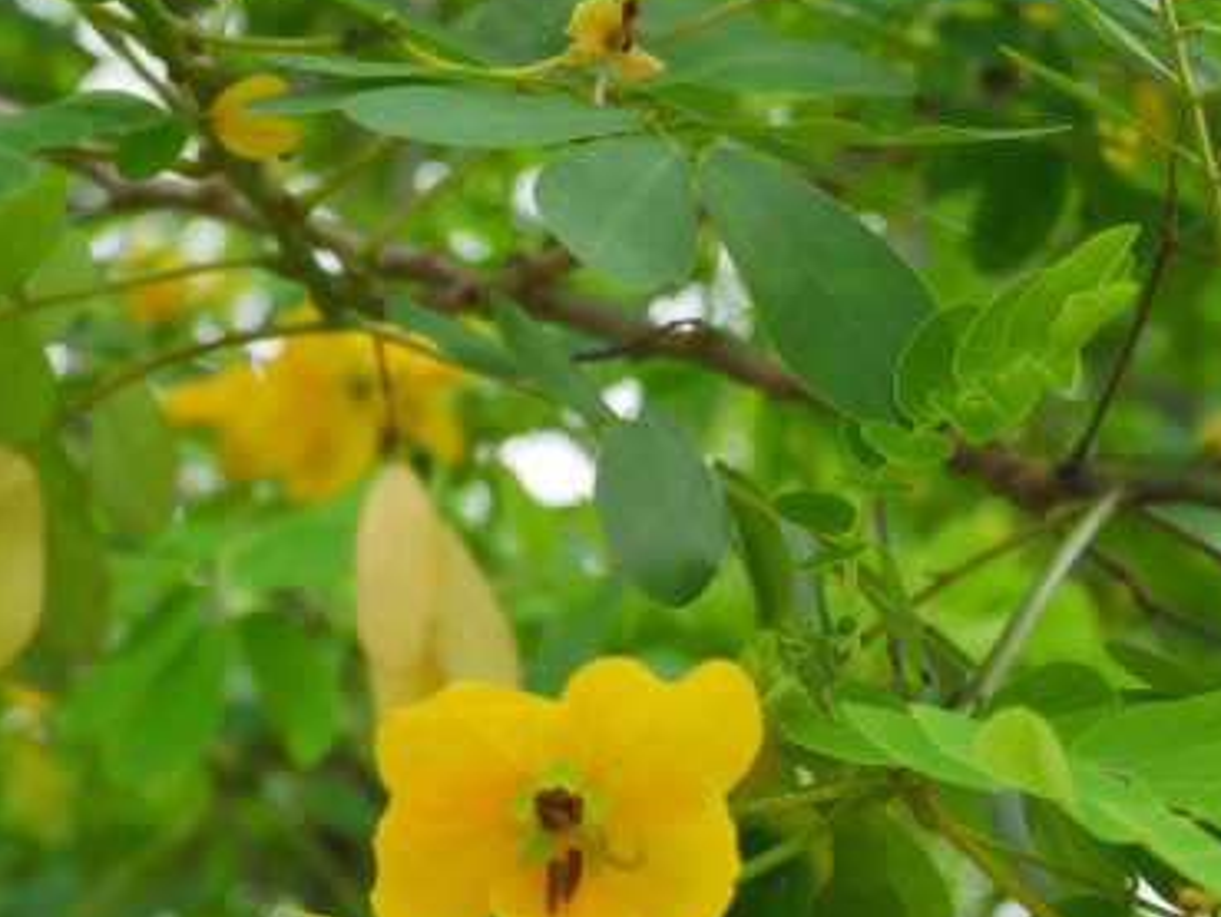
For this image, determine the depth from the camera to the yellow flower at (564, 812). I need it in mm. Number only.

410

